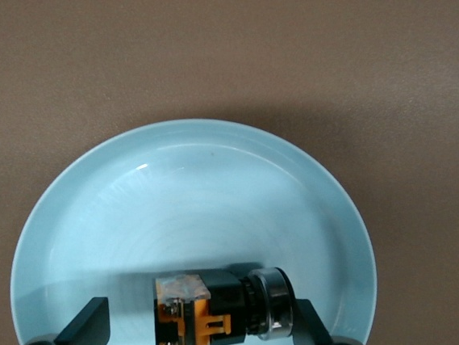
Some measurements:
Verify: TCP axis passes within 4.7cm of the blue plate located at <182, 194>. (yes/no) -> No.
